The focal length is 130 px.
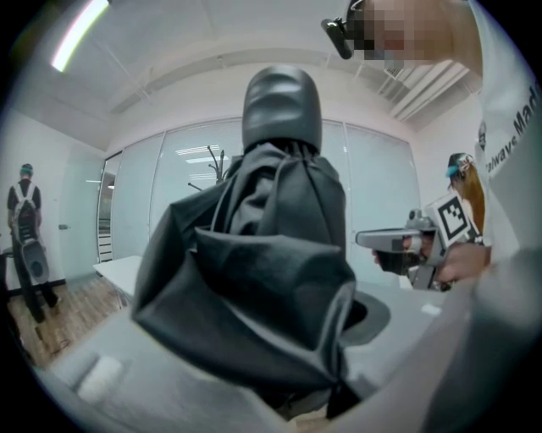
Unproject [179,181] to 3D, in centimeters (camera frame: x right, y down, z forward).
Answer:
(-126.1, -46.0, 144.1)

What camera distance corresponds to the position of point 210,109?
1.479 m

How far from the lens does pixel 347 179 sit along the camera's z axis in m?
1.403

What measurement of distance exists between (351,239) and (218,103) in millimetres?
2677

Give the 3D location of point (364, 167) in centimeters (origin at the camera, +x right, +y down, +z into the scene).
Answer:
(118.3, -64.1, 140.7)

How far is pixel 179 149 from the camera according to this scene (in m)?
1.474

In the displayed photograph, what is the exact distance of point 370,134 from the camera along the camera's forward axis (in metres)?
1.428

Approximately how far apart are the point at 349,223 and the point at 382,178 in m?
0.845

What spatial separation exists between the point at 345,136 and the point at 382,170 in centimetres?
68.9

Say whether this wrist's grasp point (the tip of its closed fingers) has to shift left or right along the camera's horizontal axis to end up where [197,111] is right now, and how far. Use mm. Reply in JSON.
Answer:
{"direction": "left", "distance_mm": 1196}

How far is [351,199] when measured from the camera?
4.555 feet

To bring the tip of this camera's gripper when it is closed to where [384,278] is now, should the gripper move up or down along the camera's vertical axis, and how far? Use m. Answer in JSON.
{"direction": "down", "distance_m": 0.762}

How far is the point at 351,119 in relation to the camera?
1.419 metres

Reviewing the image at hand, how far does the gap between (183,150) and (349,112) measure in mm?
2472

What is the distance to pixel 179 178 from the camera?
4.735 feet

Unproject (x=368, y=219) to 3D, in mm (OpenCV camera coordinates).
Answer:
(1171, 44, 1369)

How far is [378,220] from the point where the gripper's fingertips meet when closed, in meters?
1.830

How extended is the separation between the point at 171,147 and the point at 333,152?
2.301 m

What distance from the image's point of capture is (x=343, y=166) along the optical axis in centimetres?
141.6

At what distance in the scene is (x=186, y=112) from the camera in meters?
1.483

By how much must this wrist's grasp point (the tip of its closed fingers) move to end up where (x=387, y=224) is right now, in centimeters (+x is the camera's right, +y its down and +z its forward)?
(148.6, 6.1, 124.7)

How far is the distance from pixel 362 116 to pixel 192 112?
264.6cm
